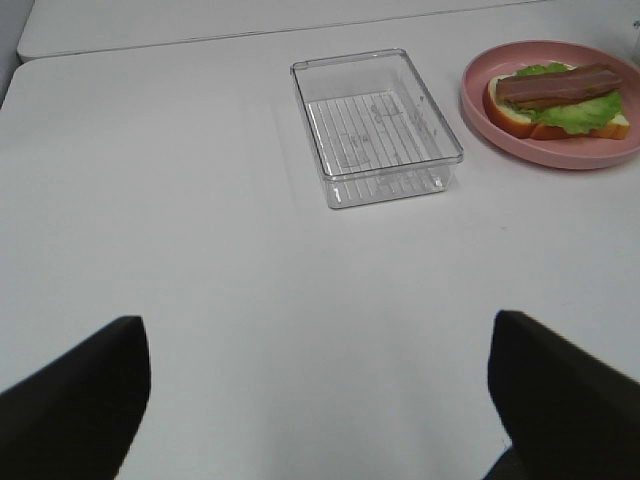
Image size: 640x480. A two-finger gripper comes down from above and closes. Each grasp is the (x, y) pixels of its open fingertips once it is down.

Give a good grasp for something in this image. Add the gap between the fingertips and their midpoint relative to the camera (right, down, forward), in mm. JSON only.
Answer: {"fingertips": [[398, 116], [447, 117]], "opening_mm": 52, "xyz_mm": [114, -109, 534]}

